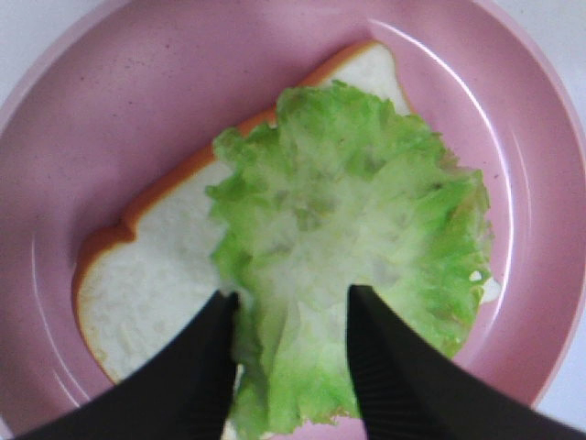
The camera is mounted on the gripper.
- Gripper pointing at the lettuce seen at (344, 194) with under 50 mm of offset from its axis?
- yes
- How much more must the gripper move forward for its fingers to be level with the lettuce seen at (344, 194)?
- 8 mm
